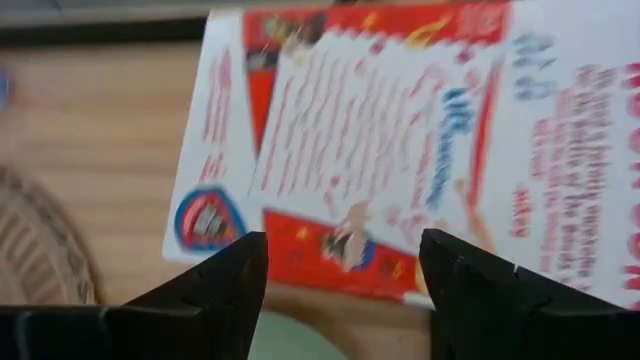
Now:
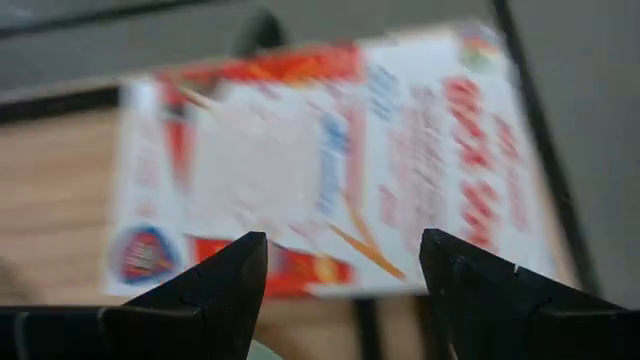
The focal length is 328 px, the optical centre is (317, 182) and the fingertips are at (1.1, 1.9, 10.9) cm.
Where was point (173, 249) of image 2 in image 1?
[240, 218]
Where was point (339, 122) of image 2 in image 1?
[467, 97]
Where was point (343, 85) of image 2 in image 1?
[480, 53]
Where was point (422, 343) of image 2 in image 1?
out of view
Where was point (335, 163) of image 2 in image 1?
[454, 145]
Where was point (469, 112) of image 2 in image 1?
out of view
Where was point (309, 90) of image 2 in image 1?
[433, 53]
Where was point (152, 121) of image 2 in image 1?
[227, 62]
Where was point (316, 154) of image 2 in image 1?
[430, 130]
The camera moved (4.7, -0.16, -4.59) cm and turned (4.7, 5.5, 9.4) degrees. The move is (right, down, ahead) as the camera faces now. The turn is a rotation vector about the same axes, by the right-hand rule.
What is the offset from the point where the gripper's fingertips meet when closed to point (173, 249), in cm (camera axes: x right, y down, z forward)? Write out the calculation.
In image 1: (240, 218)
Lens distortion: small
Without the rotation = (240, 218) rotated by (-4.7, -5.5, -9.4) degrees = (214, 262)
Parallax in x = 214 - 173 = 41 px
Pixels from centre = 214 - 317 = -103 px
Depth = (focal length * move right - pixels from centre * move ahead) / parallax = (328 * 4.7 - (-103) * (-4.59)) / 41 = (1541.6 - 472.77) / 41 = 1068.83 / 41 = 26.1 cm
Right of the camera = (x - centre x) * depth / focal length = (173 - 317) * 26.1 / 328 = -11.5 cm
Down from the camera = (y - centre y) * depth / focal length = (249 - 182) * 26.1 / 328 = 5.3 cm
From the fingertips = (right, down, depth) - fingertips = (-11.5, 5.3, 26.1) - (1.1, 1.9, 10.9) = (-12.6, 3.4, 15.2) cm
Is that point where the fingertips would close? no
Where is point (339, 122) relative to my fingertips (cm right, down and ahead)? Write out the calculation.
In image 1: (467, 97)
Lens distortion: small
Without the rotation = (467, 97) rotated by (-4.7, -5.5, -9.4) degrees = (415, 108)
Parallax in x = 415 - 339 = 76 px
Pixels from centre = 415 - 317 = 98 px
Depth = (focal length * move right - pixels from centre * move ahead) / parallax = (328 * 4.7 - 98 * (-4.59)) / 76 = (1541.6 - (-449.82)) / 76 = 1991.42 / 76 = 26.2 cm
Right of the camera = (x - centre x) * depth / focal length = (339 - 317) * 26.2 / 328 = 1.8 cm
Down from the camera = (y - centre y) * depth / focal length = (122 - 182) * 26.2 / 328 = -4.8 cm
From the fingertips = (right, down, depth) - fingertips = (1.8, -4.8, 26.2) - (1.1, 1.9, 10.9) = (0.7, -6.7, 15.3) cm
Is that point where the fingertips would close? no
